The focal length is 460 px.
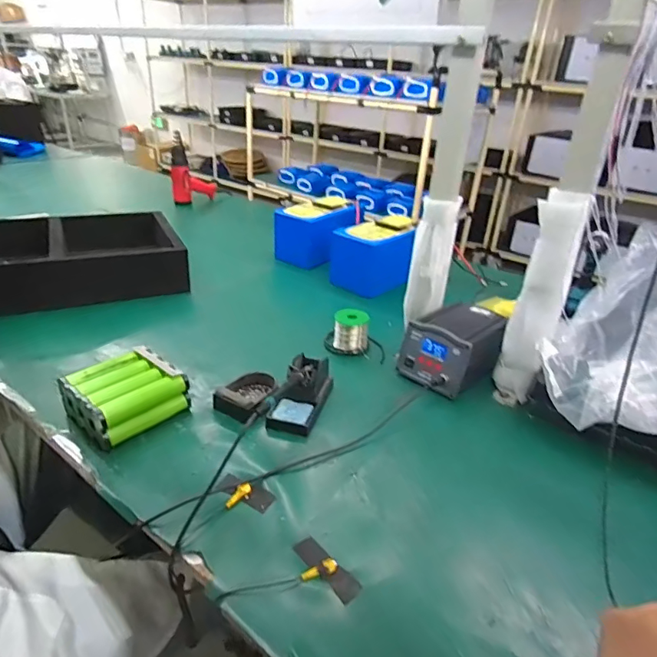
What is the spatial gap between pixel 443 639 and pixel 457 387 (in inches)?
15.79

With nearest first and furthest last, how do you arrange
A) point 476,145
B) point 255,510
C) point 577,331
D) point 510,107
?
point 255,510 < point 577,331 < point 476,145 < point 510,107

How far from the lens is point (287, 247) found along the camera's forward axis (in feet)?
4.266

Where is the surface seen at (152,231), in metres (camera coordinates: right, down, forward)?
(-0.476, -0.262, 1.249)

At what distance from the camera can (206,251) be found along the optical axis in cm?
164.4

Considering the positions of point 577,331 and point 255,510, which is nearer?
point 255,510

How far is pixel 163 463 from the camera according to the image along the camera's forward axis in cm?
63.9

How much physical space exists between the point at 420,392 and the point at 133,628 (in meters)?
0.538

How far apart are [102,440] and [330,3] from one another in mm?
785

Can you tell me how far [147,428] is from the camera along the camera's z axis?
684 millimetres

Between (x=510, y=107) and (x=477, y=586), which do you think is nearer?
(x=477, y=586)

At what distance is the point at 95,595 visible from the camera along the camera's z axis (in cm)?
63.3

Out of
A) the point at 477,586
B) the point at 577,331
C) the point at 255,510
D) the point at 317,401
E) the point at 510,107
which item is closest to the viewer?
the point at 477,586

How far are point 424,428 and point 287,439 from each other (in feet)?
0.683

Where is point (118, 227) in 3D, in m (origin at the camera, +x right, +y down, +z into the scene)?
(-0.551, -0.265, 1.214)

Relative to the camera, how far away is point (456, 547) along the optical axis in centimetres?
54.5

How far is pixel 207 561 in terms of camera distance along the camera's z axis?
51.1cm

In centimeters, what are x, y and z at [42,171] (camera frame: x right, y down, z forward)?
(-143.0, -78.5, 231.4)

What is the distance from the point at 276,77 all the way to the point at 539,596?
7.351 ft

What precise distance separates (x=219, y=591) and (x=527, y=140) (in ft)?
8.945

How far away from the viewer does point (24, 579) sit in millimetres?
610

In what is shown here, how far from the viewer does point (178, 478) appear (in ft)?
2.023

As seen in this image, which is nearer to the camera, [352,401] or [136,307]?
[352,401]
